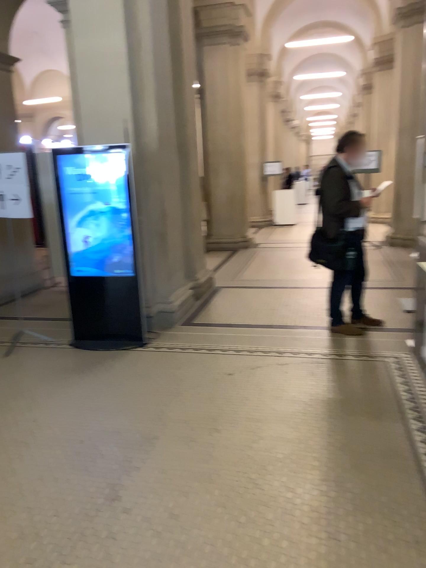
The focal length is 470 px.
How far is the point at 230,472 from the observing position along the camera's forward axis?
8.07ft

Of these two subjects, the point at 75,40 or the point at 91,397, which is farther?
the point at 75,40

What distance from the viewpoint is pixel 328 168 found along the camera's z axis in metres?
4.07

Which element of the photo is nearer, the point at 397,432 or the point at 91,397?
the point at 397,432

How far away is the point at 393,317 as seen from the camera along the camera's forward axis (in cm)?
463

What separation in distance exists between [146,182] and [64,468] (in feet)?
9.63

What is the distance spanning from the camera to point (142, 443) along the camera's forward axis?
2768 mm

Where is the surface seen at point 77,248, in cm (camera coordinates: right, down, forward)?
(-128, -32, 439)

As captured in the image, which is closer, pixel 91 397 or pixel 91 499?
pixel 91 499

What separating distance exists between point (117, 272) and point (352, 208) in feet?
7.11

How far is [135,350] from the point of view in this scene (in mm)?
4277

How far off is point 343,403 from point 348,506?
99 cm

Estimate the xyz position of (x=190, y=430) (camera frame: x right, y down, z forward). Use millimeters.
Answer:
(-142, 910, 2883)

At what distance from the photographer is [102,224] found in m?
4.29

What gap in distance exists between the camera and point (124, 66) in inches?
175

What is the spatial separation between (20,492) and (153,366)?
1.65m

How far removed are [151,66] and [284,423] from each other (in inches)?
141

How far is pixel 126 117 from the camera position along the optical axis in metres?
4.51

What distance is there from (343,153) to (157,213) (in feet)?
6.41

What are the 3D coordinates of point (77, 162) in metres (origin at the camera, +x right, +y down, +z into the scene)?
(-1.23, -1.08, 4.23)

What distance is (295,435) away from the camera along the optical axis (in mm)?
2773

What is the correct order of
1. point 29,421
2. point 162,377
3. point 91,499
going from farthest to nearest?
point 162,377
point 29,421
point 91,499

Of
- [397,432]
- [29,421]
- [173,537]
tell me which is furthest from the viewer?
[29,421]
